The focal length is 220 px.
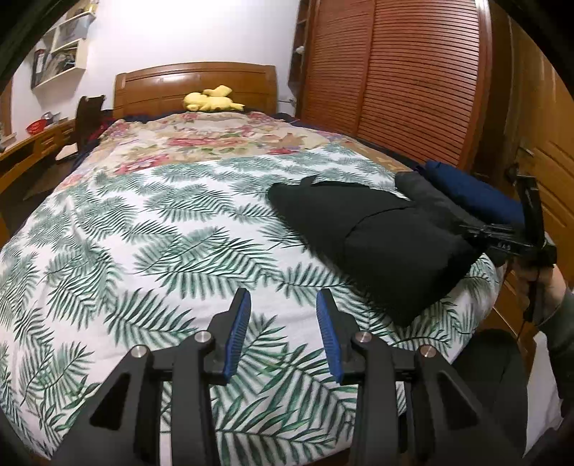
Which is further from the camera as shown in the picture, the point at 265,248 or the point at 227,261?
the point at 265,248

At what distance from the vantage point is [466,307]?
0.247 m

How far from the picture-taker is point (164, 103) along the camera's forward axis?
1.335m

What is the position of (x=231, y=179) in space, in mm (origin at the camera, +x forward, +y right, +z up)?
(543, -138, 153)

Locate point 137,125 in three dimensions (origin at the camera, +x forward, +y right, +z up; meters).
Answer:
(1.118, -1.011, 0.782)

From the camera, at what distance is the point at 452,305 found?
250 millimetres

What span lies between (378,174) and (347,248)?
494mm

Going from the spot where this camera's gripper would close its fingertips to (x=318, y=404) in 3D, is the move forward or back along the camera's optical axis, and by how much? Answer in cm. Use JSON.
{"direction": "forward", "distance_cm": 2.0}

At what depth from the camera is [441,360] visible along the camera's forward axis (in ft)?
0.189

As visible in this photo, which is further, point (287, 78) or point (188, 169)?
point (287, 78)

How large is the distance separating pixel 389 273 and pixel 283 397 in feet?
0.522

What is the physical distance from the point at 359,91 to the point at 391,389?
4.547 ft

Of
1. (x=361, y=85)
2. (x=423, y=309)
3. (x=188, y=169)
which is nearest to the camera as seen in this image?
(x=423, y=309)

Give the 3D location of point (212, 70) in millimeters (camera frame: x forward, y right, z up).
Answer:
(1401, -613, 1434)

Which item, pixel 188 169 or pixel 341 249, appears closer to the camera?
pixel 341 249

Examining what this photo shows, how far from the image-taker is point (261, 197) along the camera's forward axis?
0.470 m

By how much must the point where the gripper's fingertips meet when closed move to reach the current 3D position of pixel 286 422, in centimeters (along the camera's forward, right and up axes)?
(0.6, 0.2, -11.9)

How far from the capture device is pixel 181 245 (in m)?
0.310

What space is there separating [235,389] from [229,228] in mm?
262

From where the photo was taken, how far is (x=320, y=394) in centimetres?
15.8

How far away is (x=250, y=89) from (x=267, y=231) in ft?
6.028

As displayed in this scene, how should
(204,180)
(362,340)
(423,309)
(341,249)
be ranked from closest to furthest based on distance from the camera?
(362,340) → (423,309) → (341,249) → (204,180)

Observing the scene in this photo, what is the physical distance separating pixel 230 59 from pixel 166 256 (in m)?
2.018

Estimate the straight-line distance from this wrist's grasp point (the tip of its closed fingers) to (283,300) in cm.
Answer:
11.4

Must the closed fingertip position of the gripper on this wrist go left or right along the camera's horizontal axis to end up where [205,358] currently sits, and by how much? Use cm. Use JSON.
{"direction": "left", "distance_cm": 2.9}

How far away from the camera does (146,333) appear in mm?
176

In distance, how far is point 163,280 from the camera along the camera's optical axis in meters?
0.239
